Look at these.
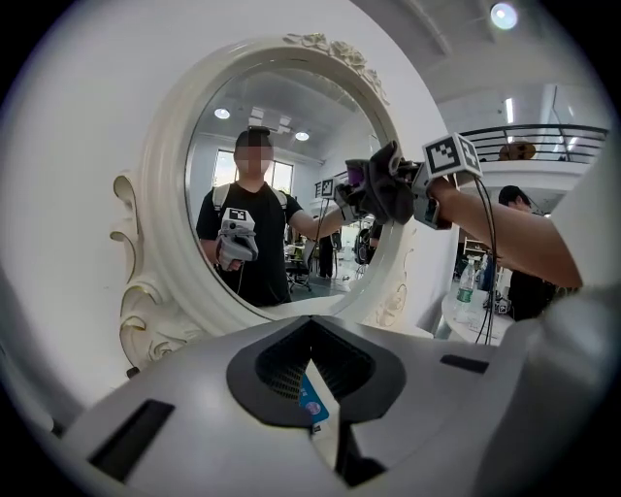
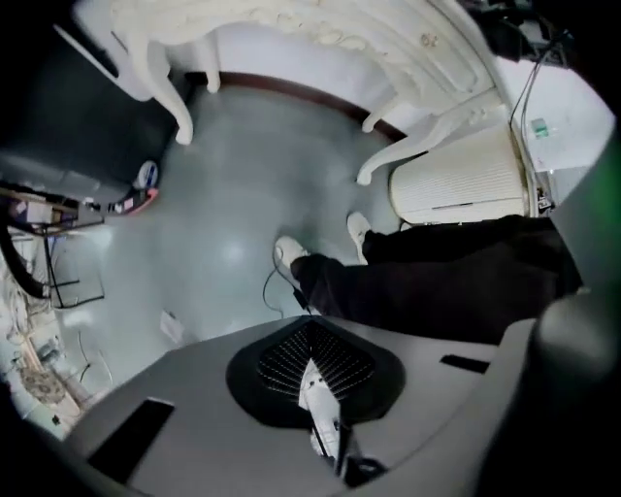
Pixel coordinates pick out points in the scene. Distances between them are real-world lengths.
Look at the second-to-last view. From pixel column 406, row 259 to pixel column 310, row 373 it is 37 cm.
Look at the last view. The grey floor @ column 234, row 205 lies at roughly 59 cm from the camera.
